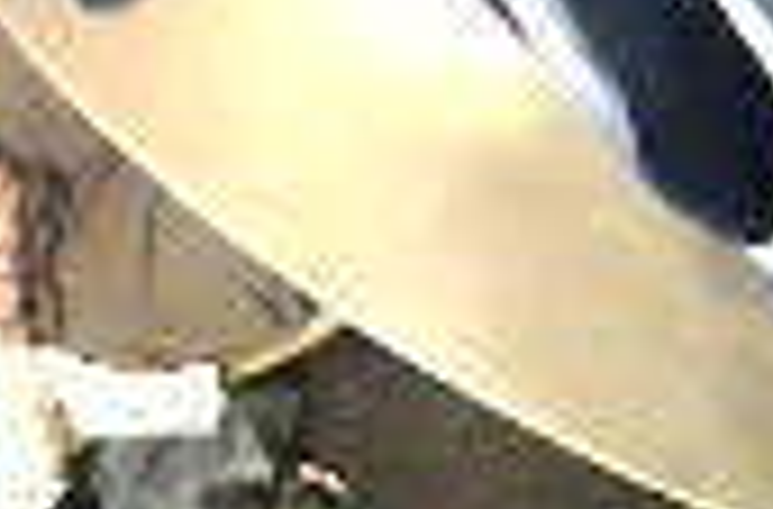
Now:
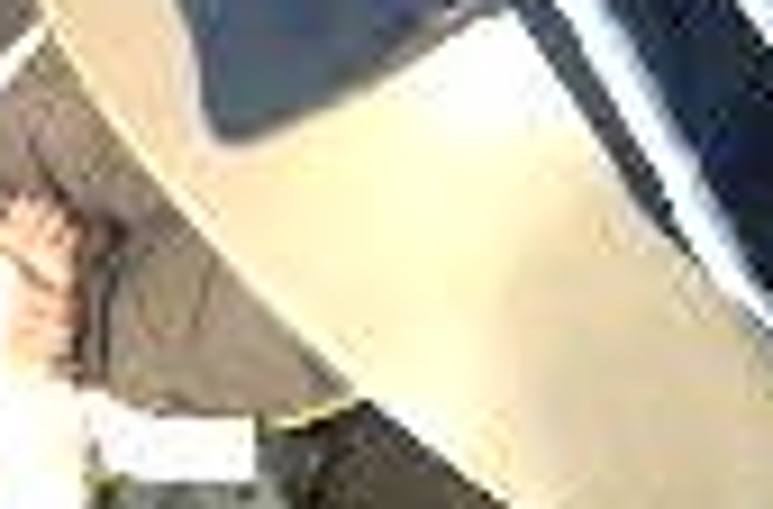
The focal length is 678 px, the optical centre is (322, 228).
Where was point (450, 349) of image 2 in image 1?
[327, 195]
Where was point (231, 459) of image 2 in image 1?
[196, 406]
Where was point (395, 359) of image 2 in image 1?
[274, 213]
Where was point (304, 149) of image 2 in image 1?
[167, 2]
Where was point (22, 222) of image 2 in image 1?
out of view
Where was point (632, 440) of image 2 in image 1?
[543, 273]
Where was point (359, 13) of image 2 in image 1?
out of view
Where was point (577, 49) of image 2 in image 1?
out of view
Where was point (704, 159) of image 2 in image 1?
out of view
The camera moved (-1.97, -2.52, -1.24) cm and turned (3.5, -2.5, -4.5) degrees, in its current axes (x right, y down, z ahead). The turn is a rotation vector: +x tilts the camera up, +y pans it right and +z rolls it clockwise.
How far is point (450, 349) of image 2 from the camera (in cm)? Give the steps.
Match in image 1: (327, 195)
Lens distortion: small
Corrected for the turn = (327, 195) rotated by (-3.5, 2.5, 4.5) degrees = (358, 238)
Shift in y = 238 - 349 = -111 px
Pixels from centre = 238 - 228 = 10 px
Depth = (focal length · move down - pixels from centre · move ahead) / shift = (678 · (-2.52) - 10 · (-1.24)) / (-111) = (-1708.56 - (-12.4)) / (-111) = -1696.16 / (-111) = 15.3 cm
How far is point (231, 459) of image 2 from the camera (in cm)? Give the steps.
Match in image 1: (196, 406)
Lens distortion: too large to triangulate
Depth ≈ 66.3 cm
